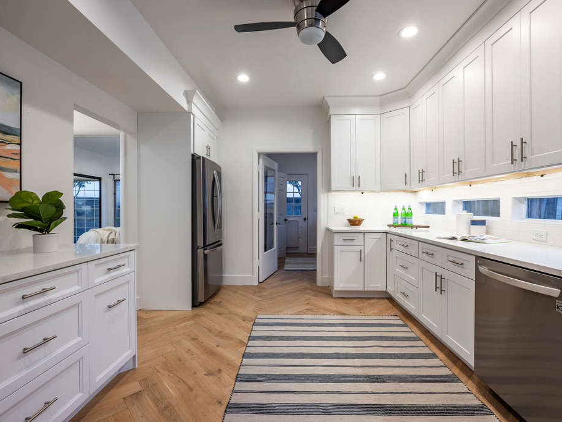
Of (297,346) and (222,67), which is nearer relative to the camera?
(297,346)

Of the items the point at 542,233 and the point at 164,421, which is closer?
the point at 164,421

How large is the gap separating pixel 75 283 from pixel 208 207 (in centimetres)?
191

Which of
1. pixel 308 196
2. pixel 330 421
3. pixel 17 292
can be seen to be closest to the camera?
pixel 17 292

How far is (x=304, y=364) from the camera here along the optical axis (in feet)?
6.37

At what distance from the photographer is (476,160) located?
2099 mm

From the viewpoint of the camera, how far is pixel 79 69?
2045mm

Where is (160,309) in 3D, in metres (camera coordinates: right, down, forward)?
(-1.38, 1.12, 3.03)

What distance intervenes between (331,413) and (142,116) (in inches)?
129

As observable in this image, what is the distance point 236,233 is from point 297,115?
6.56 feet

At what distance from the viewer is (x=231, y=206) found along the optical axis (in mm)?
3964

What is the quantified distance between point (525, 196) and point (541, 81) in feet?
2.88

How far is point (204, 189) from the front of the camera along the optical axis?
10.2 feet

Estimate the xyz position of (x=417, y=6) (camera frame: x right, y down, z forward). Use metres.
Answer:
(1.01, -1.51, 1.92)

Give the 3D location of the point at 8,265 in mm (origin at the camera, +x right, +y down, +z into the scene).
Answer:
(-1210, 241, 1185)

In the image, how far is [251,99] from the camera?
3.65 metres

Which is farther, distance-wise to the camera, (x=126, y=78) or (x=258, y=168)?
(x=258, y=168)

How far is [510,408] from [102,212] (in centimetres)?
700

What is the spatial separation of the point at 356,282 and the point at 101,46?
330cm

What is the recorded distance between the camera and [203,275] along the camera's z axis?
311 centimetres

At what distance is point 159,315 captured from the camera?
2886mm

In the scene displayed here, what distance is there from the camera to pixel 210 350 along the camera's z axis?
2.15 meters

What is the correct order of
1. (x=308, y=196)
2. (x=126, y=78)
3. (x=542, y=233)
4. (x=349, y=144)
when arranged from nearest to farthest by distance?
(x=542, y=233) → (x=126, y=78) → (x=349, y=144) → (x=308, y=196)
